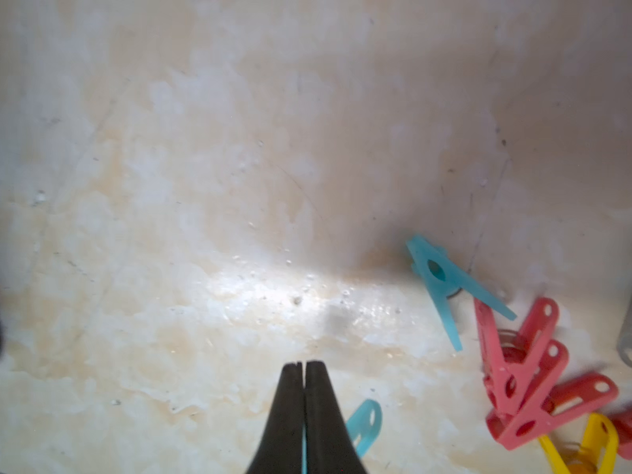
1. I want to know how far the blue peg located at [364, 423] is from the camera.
16.0 cm.
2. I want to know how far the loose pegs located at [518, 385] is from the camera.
13.2 cm.
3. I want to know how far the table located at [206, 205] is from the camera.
14.4 cm.
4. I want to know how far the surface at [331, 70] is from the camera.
12.2 cm.
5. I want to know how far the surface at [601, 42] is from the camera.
10.9 cm.
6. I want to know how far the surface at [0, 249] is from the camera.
17.1 cm.
